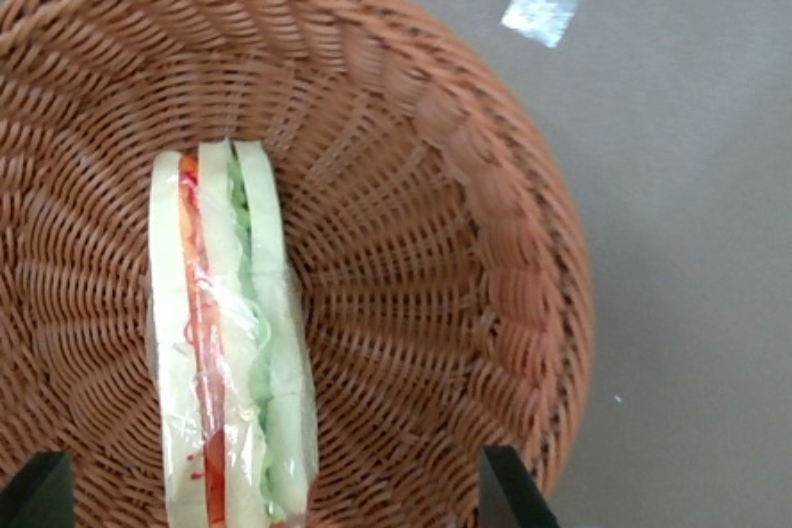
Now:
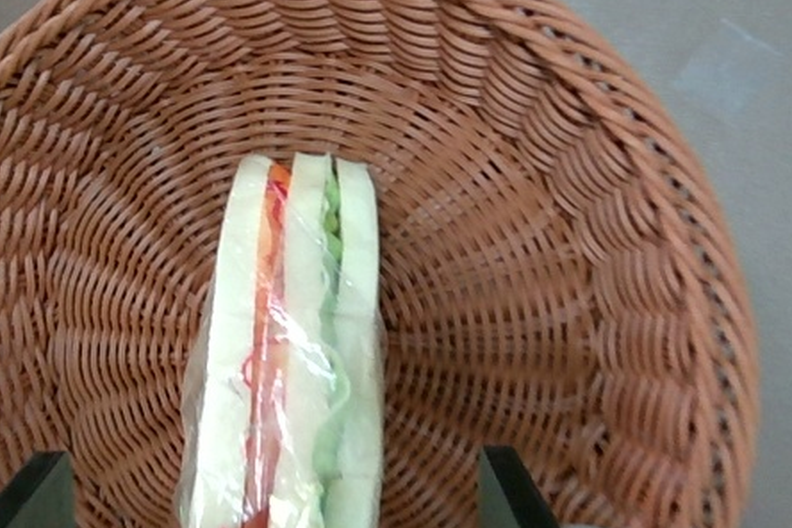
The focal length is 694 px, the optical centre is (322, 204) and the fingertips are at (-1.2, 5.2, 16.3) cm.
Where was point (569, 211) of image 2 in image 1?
[436, 146]
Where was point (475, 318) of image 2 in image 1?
[376, 248]
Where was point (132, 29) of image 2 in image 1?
[36, 65]
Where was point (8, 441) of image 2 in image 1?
[17, 427]
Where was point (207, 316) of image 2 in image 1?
[151, 296]
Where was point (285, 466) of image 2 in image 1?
[230, 399]
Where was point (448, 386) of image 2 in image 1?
[366, 306]
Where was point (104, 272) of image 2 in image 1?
[64, 271]
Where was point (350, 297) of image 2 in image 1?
[261, 256]
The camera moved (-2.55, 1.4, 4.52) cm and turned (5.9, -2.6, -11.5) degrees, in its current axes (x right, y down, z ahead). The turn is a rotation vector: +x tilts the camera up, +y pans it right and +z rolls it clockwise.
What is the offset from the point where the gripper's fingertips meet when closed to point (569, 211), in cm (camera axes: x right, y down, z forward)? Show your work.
Same point in image 1: (436, 146)
Lens distortion: small
Corrected for the turn = (436, 146) rotated by (-5.9, 2.6, 11.5) degrees = (470, 244)
Disparity in x = 470 − 569 = -99 px
Pixels from centre = 470 − 322 = 148 px
Depth = (focal length × move right − pixels from centre × move ahead) / disparity = (694 × (-2.55) − 148 × 4.52) / (-99) = (-1769.7 − 668.96) / (-99) = -2438.66 / (-99) = 24.6 cm
Right of the camera = (x − centre x) × depth / focal length = (569 − 322) × 24.6 / 694 = 8.8 cm
Down from the camera = (y − centre y) × depth / focal length = (211 − 204) × 24.6 / 694 = 0.2 cm
Offset = (right, down, depth) − fingertips = (8.8, 0.2, 24.6) − (-1.2, 5.2, 16.3) = (10.0, -5.0, 8.3) cm
Is that point where the fingertips would close? no
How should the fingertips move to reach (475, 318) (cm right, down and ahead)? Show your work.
Same point in image 1: (376, 248)
Lens distortion: small
Corrected for the turn = (376, 248) rotated by (-5.9, 2.6, 11.5) degrees = (391, 334)
Disparity in x = 391 − 475 = -84 px
Pixels from centre = 391 − 322 = 69 px
Depth = (focal length × move right − pixels from centre × move ahead) / disparity = (694 × (-2.55) − 69 × 4.52) / (-84) = (-1769.7 − 311.88) / (-84) = -2081.58 / (-84) = 24.8 cm
Right of the camera = (x − centre x) × depth / focal length = (475 − 322) × 24.8 / 694 = 5.5 cm
Down from the camera = (y − centre y) × depth / focal length = (318 − 204) × 24.8 / 694 = 4.1 cm
Offset = (right, down, depth) − fingertips = (5.5, 4.1, 24.8) − (-1.2, 5.2, 16.3) = (6.7, -1.1, 8.5) cm
Is that point where the fingertips would close? no
